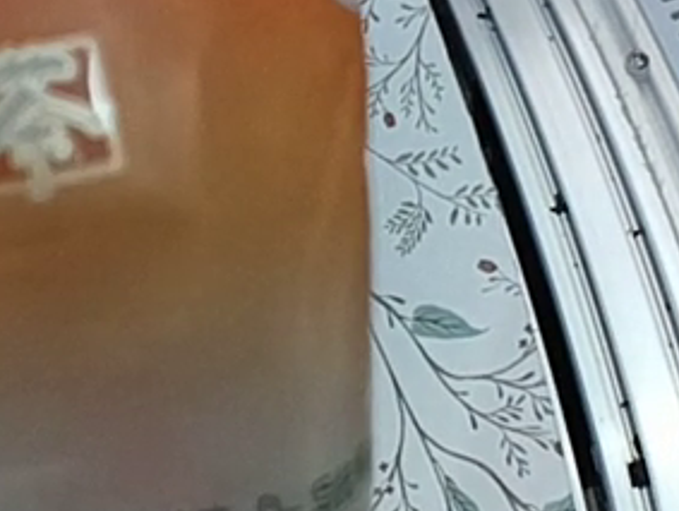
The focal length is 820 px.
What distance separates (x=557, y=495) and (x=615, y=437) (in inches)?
1.32

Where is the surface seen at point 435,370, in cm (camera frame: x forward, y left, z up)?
(35.8, -4.3, -5.1)

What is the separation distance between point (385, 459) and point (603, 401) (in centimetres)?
9.7

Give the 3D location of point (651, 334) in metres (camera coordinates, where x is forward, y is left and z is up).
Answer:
(0.335, -0.134, -0.035)

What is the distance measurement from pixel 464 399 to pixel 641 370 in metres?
0.078

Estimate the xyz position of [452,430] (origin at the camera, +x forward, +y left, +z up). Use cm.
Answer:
(34.9, -5.0, -7.6)

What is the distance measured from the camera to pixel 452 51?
0.418 meters

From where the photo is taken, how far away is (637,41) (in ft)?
1.205

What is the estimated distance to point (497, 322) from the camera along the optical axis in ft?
1.167

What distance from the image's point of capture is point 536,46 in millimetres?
383

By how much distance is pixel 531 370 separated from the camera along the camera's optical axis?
0.346 m

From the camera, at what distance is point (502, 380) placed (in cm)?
34.9

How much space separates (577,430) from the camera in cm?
33.7

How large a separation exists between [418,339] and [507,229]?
0.066m

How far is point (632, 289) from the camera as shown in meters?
0.342

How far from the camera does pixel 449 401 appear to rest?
352 mm
